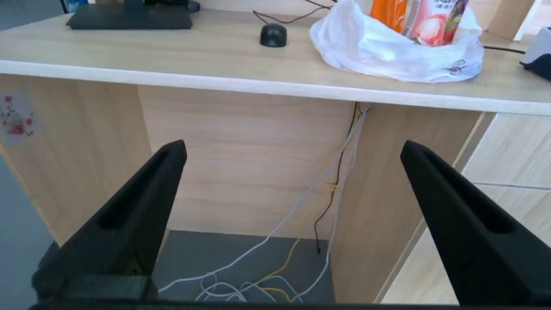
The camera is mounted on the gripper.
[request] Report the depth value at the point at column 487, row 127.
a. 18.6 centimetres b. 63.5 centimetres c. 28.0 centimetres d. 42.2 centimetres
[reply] d
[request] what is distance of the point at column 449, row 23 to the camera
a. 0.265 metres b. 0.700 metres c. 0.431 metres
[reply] c
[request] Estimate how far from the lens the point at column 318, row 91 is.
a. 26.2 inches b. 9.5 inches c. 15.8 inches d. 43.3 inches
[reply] c
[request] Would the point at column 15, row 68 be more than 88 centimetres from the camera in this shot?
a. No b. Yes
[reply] a
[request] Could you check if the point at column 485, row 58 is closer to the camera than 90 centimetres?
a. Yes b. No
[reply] a
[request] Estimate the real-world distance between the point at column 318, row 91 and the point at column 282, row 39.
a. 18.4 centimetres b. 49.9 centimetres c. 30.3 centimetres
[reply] a
